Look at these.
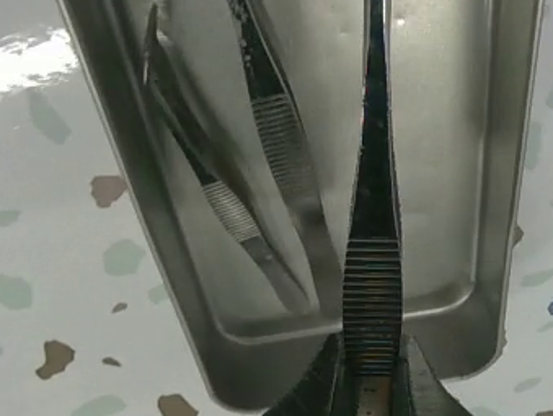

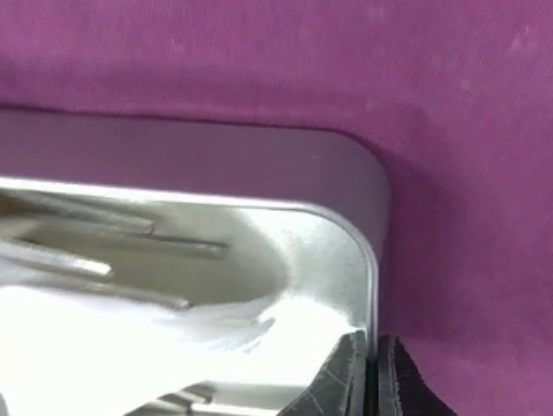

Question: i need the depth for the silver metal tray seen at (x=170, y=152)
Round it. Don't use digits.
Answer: Thirteen centimetres.

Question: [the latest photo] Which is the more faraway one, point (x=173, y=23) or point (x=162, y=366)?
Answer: Point (x=162, y=366).

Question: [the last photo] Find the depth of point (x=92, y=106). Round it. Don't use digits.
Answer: Fourteen centimetres.

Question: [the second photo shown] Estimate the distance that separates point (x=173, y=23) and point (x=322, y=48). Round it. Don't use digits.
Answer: Three centimetres.

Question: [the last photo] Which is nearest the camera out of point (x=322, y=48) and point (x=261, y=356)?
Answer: Point (x=322, y=48).

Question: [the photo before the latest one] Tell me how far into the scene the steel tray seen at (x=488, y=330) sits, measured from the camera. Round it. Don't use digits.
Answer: Nineteen centimetres.

